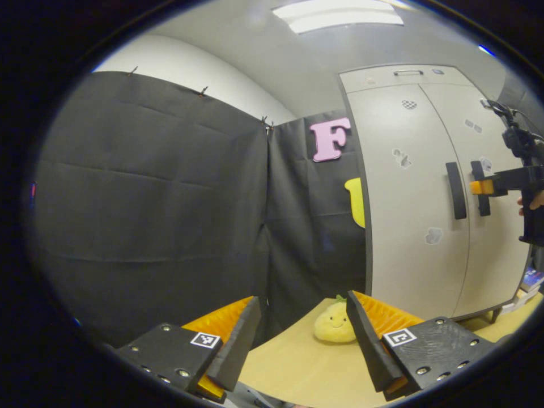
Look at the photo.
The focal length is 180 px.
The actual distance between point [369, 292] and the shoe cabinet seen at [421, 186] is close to 28 centimetres.
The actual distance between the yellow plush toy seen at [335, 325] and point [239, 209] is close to 65 centimetres.
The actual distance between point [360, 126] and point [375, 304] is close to 41 centimetres.
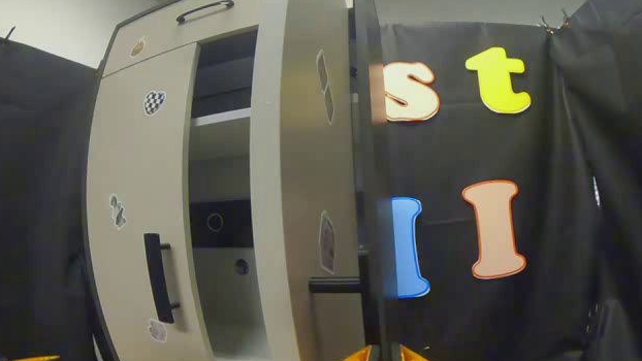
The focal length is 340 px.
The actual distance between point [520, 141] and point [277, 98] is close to 92 centimetres.
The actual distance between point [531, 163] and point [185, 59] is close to 91 centimetres.
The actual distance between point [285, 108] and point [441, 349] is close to 94 centimetres.
